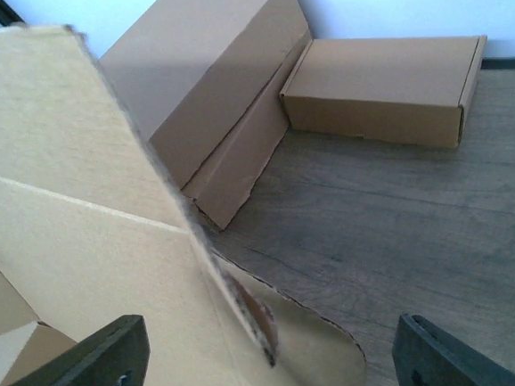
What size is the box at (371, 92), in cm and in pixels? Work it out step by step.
True size ≈ 18.4 cm
Endpoints: (282, 92), (473, 92)
Apparent size = 473 - 282 = 191 px
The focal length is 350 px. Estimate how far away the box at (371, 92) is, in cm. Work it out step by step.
Distance from the camera = focal length * true size / apparent size = 350 * 18.4 / 191 = 33.7 cm
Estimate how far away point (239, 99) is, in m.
0.358
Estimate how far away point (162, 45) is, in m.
0.377
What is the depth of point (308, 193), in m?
0.367
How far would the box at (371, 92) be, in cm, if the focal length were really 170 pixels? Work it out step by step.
Distance from the camera = focal length * true size / apparent size = 170 * 18.4 / 191 = 16.4 cm
